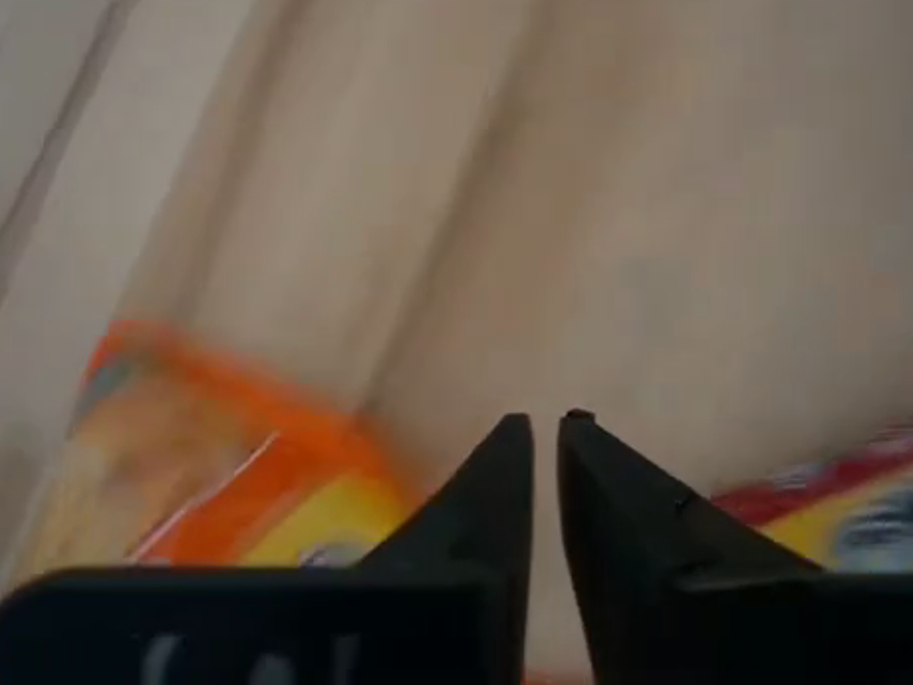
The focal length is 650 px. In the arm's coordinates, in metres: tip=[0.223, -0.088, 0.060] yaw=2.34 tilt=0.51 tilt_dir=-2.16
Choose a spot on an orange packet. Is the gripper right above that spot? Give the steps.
Orange packet: at (203, 497)
Where the gripper would land: (561, 440)
Error right in the image ≈ -0.091 m
Error up in the image ≈ -0.013 m
Image right, in the arm's axes = (cos(yaw), sin(yaw)) = (cos(2.34), sin(2.34)) = (-0.696, 0.718)
Image up, in the arm's axes = (-sin(yaw), cos(yaw)) = (-0.718, -0.696)
Move = error right × image right + error up × image up = -0.091 × (-0.696, 0.718) + (-0.013) × (-0.718, -0.696) = (0.073, -0.056) m
Goal = tip + move = (0.223, -0.088) + (0.073, -0.056) = (0.296, -0.144) m
Length of the move = √(0.073² + (-0.056)²) = 0.092 m
Lined up (within 0.02 m)? 0.092 ≥ 0.02, so no
